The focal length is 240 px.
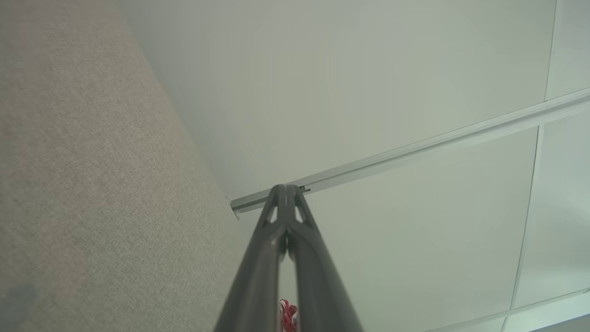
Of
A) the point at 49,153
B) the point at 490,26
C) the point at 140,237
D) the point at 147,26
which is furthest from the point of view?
the point at 490,26

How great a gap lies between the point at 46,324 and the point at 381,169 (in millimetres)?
793

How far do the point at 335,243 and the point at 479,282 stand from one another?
78.6 cm

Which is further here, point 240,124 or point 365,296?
point 365,296

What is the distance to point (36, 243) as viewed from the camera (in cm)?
12.9

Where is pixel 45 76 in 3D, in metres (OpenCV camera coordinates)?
(-0.193, -0.070, 0.171)

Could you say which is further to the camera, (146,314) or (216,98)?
(216,98)

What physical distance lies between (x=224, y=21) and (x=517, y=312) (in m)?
1.931

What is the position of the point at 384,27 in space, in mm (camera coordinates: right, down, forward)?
(226, -348, 601)

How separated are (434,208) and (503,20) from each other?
23.61 inches

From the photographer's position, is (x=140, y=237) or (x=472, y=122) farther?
(x=472, y=122)

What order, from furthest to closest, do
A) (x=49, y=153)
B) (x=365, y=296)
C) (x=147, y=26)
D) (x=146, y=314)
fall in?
(x=365, y=296), (x=147, y=26), (x=146, y=314), (x=49, y=153)

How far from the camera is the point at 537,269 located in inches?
42.54

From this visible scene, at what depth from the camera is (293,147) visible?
71.5 centimetres

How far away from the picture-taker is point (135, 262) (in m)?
0.191

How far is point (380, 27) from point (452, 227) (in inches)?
30.77

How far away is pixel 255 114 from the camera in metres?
0.658

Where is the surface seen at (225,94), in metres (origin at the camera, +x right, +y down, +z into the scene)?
(-0.185, -0.189, 0.627)

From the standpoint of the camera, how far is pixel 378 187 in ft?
2.662

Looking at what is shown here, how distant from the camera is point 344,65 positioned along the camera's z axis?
2.071 ft

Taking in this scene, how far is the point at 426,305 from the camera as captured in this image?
1.119 metres

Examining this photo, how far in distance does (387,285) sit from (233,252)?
915mm

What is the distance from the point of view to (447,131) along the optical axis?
2.426ft
